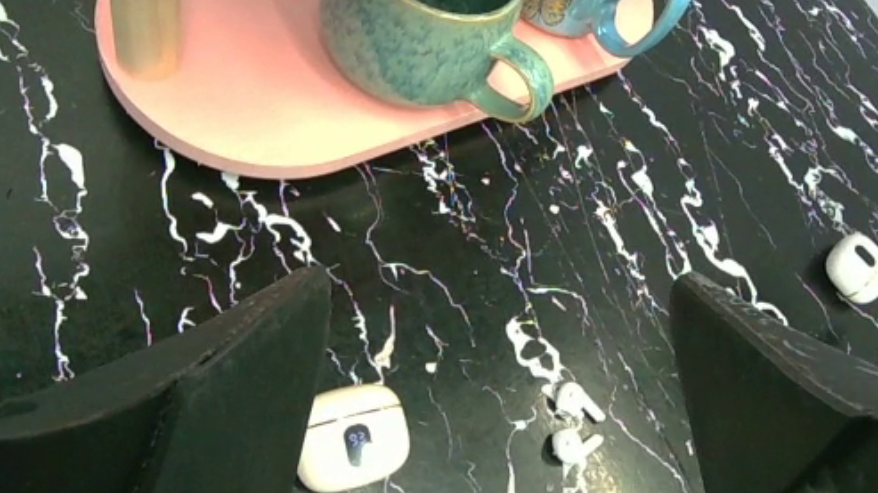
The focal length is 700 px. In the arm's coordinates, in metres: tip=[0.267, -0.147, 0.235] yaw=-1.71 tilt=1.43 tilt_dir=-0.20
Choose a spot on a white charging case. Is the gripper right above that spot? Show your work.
White charging case: pixel (355, 445)
Going straight down, the gripper lands at: (330, 456)
Offset right in the image: about 0.010 m
Offset up in the image: about 0.005 m
Image right, in the arm's axes = (cos(yaw), sin(yaw)) = (cos(-1.71), sin(-1.71)) = (-0.139, -0.990)
Image up, in the arm's axes = (-sin(yaw), cos(yaw)) = (0.990, -0.139)
Move = offset right * image right + offset up * image up = 0.010 * (-0.139, -0.990) + 0.005 * (0.990, -0.139) = (0.004, -0.011) m
New position = tip + move = (0.267, -0.147) + (0.004, -0.011) = (0.271, -0.158) m
Distance to move = sqrt(0.004^2 + (-0.011)^2) = 0.012 m
Lined up (within 0.02 m)? 0.012 < 0.02, so yes
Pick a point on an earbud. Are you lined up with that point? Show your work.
Earbud: pixel (569, 447)
Going straight down, the gripper lands at: (330, 456)
Offset right in the image: about 0.129 m
Offset up in the image: about 0.018 m
Image right, in the arm's axes = (cos(yaw), sin(yaw)) = (cos(-1.71), sin(-1.71)) = (-0.139, -0.990)
Image up, in the arm's axes = (-sin(yaw), cos(yaw)) = (0.990, -0.139)
Move = offset right * image right + offset up * image up = 0.129 * (-0.139, -0.990) + 0.018 * (0.990, -0.139) = (0.000, -0.130) m
New position = tip + move = (0.267, -0.147) + (0.000, -0.130) = (0.267, -0.277) m
Distance to move = sqrt(0.000^2 + (-0.130)^2) = 0.130 m
Lined up (within 0.02 m)? 0.130 >= 0.02, so no
